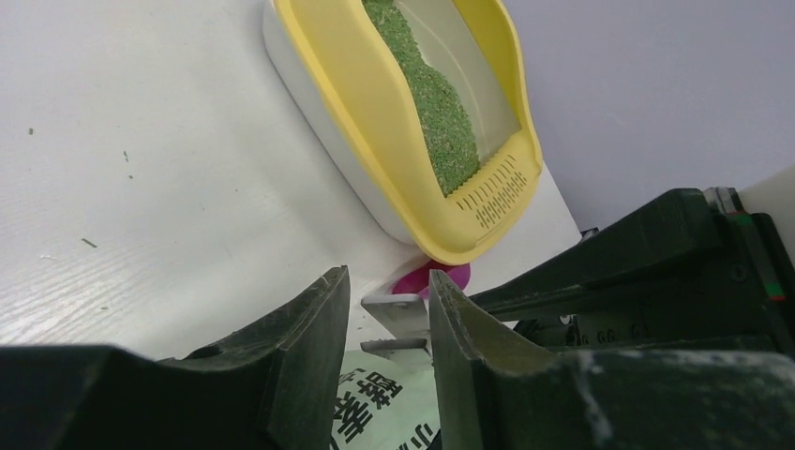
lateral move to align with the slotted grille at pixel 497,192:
11.5 centimeters right.
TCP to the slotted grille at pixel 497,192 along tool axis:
26.3 centimeters.
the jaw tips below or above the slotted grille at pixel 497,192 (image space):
Below.
